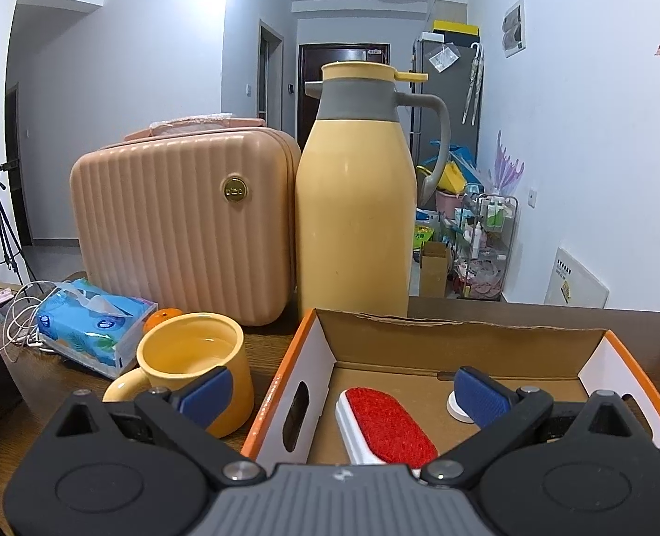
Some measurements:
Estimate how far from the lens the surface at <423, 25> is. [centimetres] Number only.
347
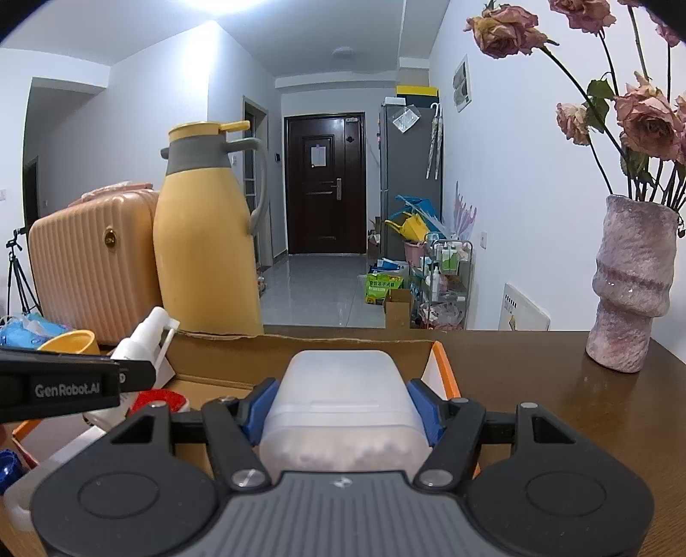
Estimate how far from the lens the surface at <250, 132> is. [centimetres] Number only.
331
